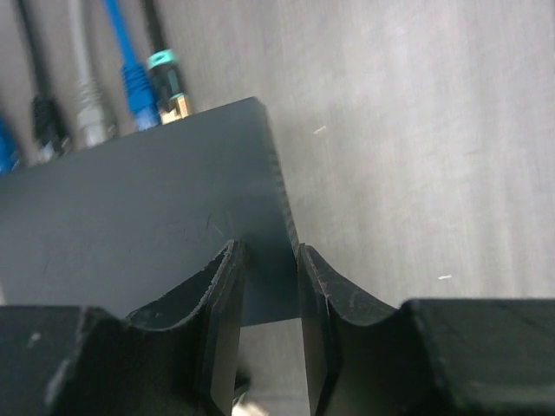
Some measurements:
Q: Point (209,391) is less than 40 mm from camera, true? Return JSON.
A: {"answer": false}
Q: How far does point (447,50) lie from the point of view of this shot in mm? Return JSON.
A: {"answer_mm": 151}
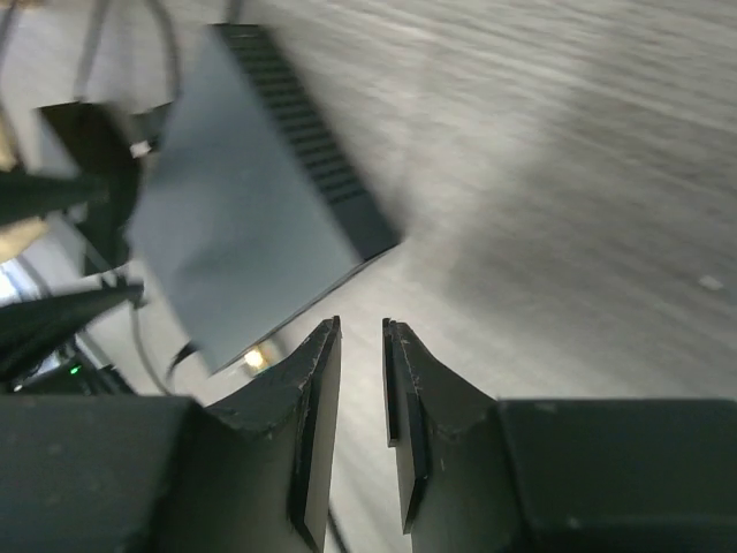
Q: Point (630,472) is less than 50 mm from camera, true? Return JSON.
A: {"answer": true}
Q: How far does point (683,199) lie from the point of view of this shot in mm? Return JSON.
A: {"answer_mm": 107}
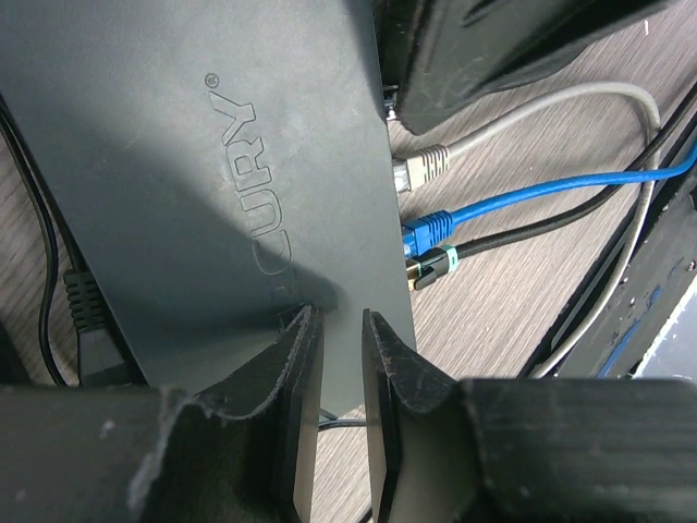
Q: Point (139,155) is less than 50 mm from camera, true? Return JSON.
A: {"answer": false}
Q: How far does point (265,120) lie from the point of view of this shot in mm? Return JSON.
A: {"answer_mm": 120}
